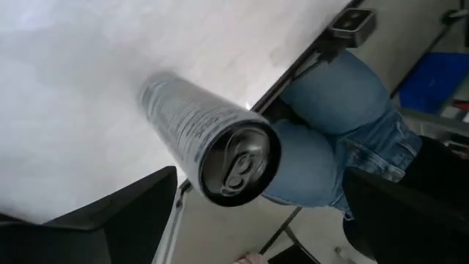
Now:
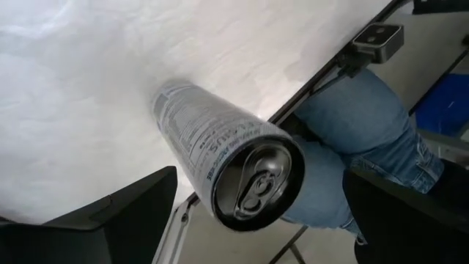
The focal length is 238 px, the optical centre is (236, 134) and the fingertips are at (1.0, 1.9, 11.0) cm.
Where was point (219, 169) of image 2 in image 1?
[204, 153]
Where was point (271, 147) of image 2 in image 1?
[249, 131]
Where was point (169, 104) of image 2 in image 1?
[156, 97]
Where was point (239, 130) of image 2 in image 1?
[220, 117]
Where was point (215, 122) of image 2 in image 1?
[198, 112]
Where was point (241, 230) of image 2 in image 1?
[228, 206]
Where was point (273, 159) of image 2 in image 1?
[252, 141]
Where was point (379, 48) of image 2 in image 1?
[354, 32]
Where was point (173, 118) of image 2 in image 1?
[160, 110]
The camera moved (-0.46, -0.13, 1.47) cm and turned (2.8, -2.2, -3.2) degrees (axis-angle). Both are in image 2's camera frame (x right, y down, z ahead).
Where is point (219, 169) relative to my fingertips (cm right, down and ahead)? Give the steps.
Same point in image 1: (204, 153)
Lens distortion: small
With the camera's turn undone = (204, 153) rotated by (-2.8, 2.2, 3.2) degrees = (212, 163)
Disparity in x = 212 - 219 = -7 px, too small to triangulate
Estimated depth ~ 10.6 cm
Right of the camera = (x - centre x) * depth / focal length = (219 - 236) * 10.6 / 238 = -0.8 cm
Down from the camera = (y - centre y) * depth / focal length = (169 - 134) * 10.6 / 238 = 1.6 cm
From the fingertips = (right, down, depth) - fingertips = (-0.8, 1.6, 10.6) - (1.0, 1.9, 11.0) = (-1.8, -0.3, -0.4) cm
Between the fingers? yes
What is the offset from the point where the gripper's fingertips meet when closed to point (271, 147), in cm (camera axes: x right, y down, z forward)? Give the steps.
Same point in image 1: (249, 131)
Lens distortion: small
With the camera's turn undone = (249, 131) rotated by (-2.8, 2.2, 3.2) degrees = (258, 144)
Disparity in x = 258 - 271 = -13 px
Pixels from centre = 258 - 236 = 22 px
Depth = (focal length * move right - pixels from centre * move ahead) / disparity = (238 * (-0.46) - 22 * 1.47) / (-13) = (-109.48 - 32.34) / (-13) = -141.82 / (-13) = 10.9 cm
Right of the camera = (x - centre x) * depth / focal length = (271 - 236) * 10.9 / 238 = 1.6 cm
Down from the camera = (y - centre y) * depth / focal length = (147 - 134) * 10.9 / 238 = 0.6 cm
From the fingertips = (right, down, depth) - fingertips = (1.6, 0.6, 10.9) - (1.0, 1.9, 11.0) = (0.6, -1.3, -0.1) cm
Between the fingers? maybe
